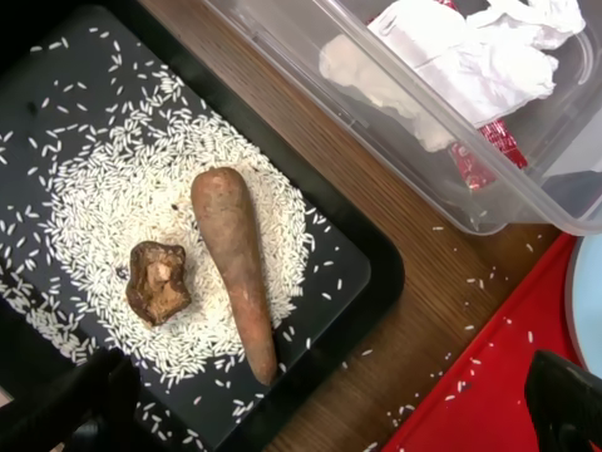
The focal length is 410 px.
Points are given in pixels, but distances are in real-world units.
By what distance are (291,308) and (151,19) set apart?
19.1cm

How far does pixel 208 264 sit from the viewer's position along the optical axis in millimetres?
250

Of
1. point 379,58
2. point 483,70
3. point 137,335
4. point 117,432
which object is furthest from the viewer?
point 137,335

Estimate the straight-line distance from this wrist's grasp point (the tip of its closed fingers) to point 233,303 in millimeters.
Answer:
148

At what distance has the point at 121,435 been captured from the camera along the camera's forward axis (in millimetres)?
92

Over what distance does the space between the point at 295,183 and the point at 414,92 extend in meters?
0.111

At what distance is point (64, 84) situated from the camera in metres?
0.258

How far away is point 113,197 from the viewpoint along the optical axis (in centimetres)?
25.4

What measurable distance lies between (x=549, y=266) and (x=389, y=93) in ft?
0.530

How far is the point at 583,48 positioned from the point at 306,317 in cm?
26.4

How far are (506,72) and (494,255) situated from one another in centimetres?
11.6

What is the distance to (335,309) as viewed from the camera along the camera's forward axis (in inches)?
9.97

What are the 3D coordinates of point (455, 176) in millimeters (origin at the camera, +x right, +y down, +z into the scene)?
(86, -28, 220)

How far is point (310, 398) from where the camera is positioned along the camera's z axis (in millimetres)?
253

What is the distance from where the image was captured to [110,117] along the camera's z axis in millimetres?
257

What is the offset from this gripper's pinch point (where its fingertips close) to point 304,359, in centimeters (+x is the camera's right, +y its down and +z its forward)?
(-0.4, 4.8, 15.5)

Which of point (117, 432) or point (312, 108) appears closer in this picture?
point (117, 432)

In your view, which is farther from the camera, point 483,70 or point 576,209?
point 483,70

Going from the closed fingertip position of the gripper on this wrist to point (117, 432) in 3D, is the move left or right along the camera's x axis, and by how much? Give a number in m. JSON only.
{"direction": "left", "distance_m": 0.046}

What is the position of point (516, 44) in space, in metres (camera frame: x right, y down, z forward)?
(0.119, -0.101, 0.216)

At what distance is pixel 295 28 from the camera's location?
0.241 metres

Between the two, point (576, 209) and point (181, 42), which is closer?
point (576, 209)

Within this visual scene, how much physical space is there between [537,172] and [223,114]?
20.3 centimetres

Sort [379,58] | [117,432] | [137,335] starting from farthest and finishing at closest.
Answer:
[137,335] → [379,58] → [117,432]

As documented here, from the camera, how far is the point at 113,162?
255mm

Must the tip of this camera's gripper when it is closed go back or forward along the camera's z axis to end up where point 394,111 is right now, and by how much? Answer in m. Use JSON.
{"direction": "forward", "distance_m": 0.114}

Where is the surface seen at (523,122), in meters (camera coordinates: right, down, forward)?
(0.150, -0.070, 0.263)
